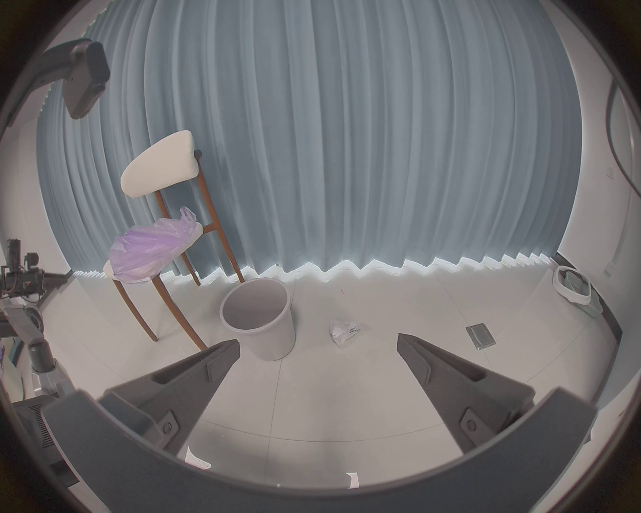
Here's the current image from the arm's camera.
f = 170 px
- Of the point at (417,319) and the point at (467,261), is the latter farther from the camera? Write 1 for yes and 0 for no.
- 1
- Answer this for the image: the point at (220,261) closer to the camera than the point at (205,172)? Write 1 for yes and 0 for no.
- 0
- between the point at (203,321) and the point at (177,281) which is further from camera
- The point at (177,281).
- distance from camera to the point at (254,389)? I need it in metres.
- 0.467 meters.
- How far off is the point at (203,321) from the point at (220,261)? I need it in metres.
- 0.353 meters.
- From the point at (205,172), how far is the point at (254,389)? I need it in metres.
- 0.936 meters.
